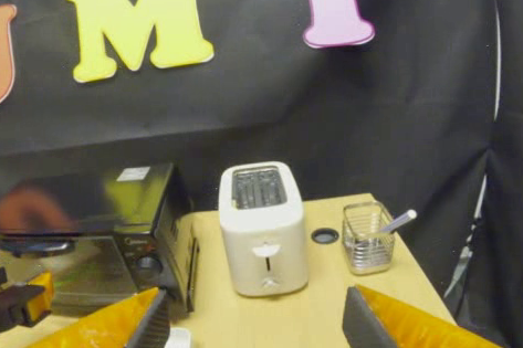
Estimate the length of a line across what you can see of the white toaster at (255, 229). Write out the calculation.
Physical span ≈ 11.6 cm
Endpoints: (223, 234), (304, 224)
Apparent span = √((304 − 223)² + (234 − 224)²) = 82 px
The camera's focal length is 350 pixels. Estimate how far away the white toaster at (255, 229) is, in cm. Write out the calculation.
Depth = focal length × physical span / apparent span = 350 × 11.6 / 82 = 49.5 cm
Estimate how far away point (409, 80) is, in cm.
76.9
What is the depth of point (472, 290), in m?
0.915
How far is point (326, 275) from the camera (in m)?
0.563
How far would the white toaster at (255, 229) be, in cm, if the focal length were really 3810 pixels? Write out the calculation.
Depth = focal length × physical span / apparent span = 3810 × 11.6 / 82 = 539.0 cm
